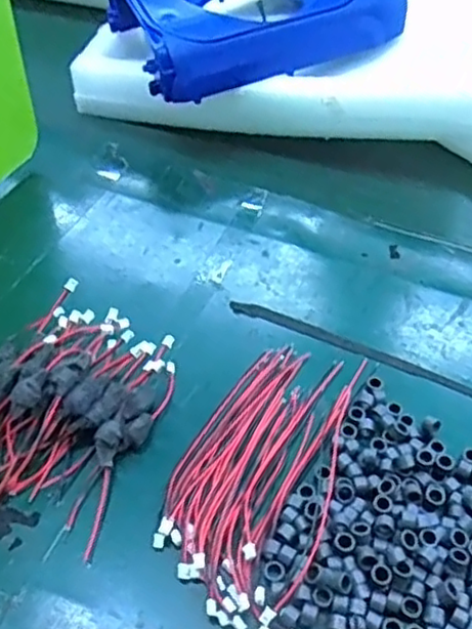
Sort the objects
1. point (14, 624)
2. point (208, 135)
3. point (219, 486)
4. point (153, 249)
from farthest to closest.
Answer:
point (208, 135), point (153, 249), point (219, 486), point (14, 624)

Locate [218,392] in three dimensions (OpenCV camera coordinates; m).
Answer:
(-0.010, 0.047, 0.419)

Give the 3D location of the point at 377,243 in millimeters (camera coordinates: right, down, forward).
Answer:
(104, -52, 513)

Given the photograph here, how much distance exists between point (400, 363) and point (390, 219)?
0.459 ft

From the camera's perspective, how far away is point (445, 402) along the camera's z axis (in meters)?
0.420

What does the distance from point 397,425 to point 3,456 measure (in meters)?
0.222

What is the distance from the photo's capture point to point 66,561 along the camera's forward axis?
35.2 centimetres

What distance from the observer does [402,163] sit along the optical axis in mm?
565

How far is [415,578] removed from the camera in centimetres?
33.9

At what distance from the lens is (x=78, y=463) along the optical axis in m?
0.386

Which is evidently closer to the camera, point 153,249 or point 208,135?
point 153,249

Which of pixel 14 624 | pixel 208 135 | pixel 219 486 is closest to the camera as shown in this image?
pixel 14 624

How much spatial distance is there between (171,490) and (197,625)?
0.070 m

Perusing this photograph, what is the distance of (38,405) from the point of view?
0.377 m

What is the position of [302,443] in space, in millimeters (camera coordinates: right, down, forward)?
(38, 74, 399)

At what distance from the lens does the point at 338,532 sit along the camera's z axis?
35.3 cm

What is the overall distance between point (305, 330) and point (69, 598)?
0.705 ft

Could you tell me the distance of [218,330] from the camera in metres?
0.455

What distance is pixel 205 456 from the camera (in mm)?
390

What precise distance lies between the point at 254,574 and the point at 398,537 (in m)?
0.075

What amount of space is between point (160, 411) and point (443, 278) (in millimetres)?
224

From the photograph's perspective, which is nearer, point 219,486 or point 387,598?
point 387,598
